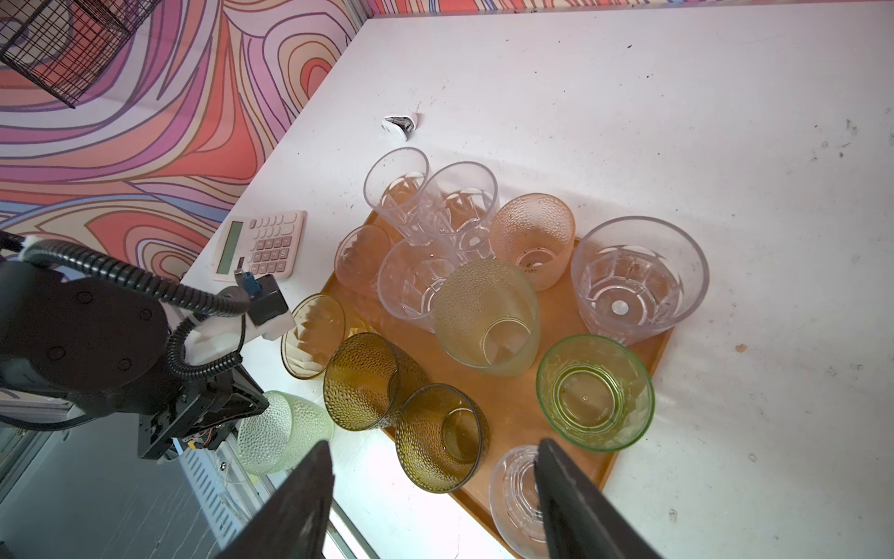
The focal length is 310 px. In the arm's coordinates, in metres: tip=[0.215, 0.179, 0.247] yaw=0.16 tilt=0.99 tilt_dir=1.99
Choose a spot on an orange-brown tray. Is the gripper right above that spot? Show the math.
Orange-brown tray: pixel (512, 402)
Going straight down, the gripper lands at: (509, 450)
Offset right in the picture ≈ -0.002 m
Offset up in the picture ≈ 0.039 m
Picture right, in the arm's axes = (cos(yaw), sin(yaw)) = (cos(0.16), sin(0.16)) = (0.987, 0.159)
Picture up, in the arm's axes = (-sin(yaw), cos(yaw)) = (-0.159, 0.987)
Move = offset right · picture right + offset up · picture up = -0.002 · (0.987, 0.159) + 0.039 · (-0.159, 0.987) = (-0.008, 0.038) m
Target = tip + move = (0.215, 0.179) + (-0.008, 0.038) = (0.207, 0.217) m
Length of the move = √((-0.008)² + 0.038²) = 0.039 m
Lined up (within 0.02 m)? 0.039 ≥ 0.02, so no
